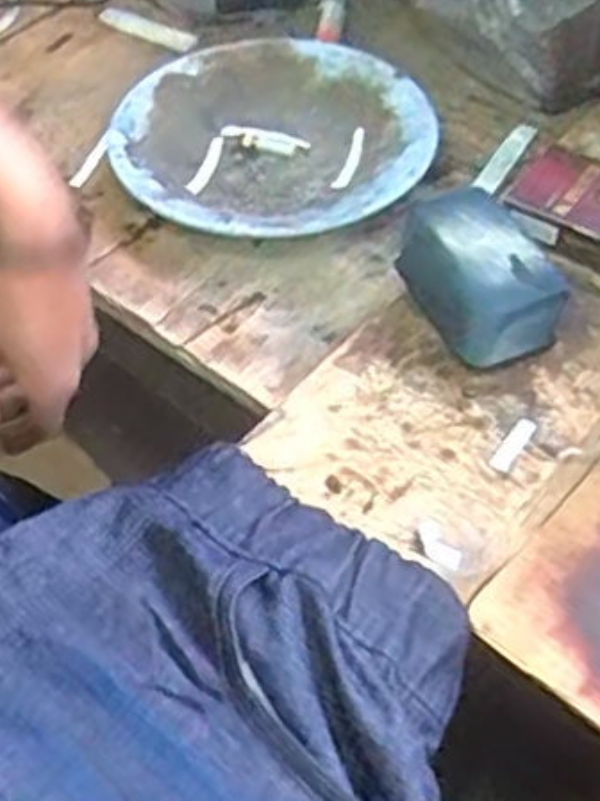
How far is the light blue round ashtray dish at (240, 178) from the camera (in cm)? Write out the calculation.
Edge pixels: (105, 149), (440, 126)
Actual size ≈ 20.9 cm
Apparent size = √((440 − 105)² + (149 − 126)²) = 336 px
Focal length ≈ 1030 px
Depth = focal length × actual size ÷ apparent size = 1030 × 20.9 ÷ 336 = 64.1 cm
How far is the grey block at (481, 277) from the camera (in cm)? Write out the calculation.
Edge pixels: (417, 203), (539, 350)
Actual size ≈ 9.5 cm
Apparent size = √((539 − 417)² + (350 − 203)²) = 191 px
Depth = focal length × actual size ÷ apparent size = 1030 × 9.5 ÷ 191 = 51.2 cm
